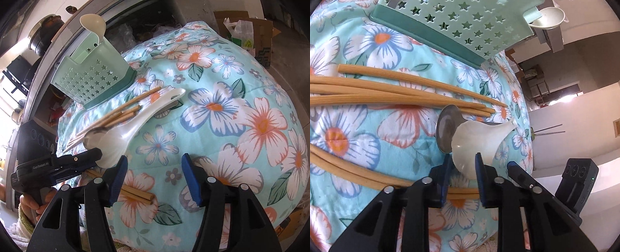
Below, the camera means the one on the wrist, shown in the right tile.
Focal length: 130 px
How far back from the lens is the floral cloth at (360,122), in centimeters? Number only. 6.3
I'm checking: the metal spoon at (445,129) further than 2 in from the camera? Yes.
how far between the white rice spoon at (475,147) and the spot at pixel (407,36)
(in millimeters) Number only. 147
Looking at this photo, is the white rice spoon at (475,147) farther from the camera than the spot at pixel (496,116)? No.
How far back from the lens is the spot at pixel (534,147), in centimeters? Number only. 221.0
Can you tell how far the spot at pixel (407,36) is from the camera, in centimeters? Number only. 10.0
